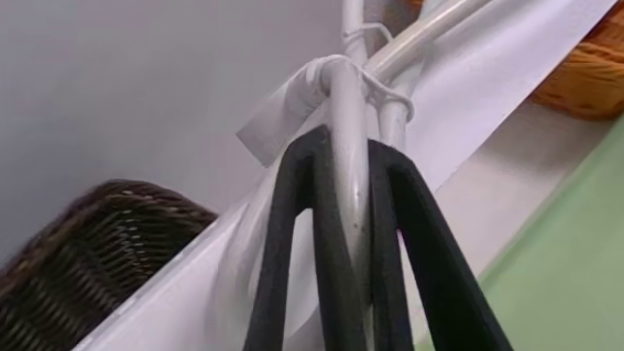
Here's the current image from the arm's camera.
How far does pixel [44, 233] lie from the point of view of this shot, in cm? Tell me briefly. Along the camera's viewing axis, pixel [44, 233] is 37.4 cm out.
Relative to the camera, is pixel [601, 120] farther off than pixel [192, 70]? Yes.
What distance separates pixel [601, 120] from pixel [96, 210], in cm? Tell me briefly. The vector from pixel [601, 120] to pixel [96, 210] has a length of 33.5 cm.
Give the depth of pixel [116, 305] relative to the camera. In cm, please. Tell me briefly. Pixel [116, 305] lies at roughly 42.2 cm from the camera.
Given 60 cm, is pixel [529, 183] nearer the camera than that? Yes.
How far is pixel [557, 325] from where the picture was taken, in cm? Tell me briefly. The camera sees pixel [557, 325] at a depth of 39.8 cm.
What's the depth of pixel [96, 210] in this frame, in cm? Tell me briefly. The camera sees pixel [96, 210] at a depth of 38.1 cm.
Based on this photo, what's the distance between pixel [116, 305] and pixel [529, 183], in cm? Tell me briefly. The distance of pixel [116, 305] from pixel [529, 183] is about 27.4 cm.
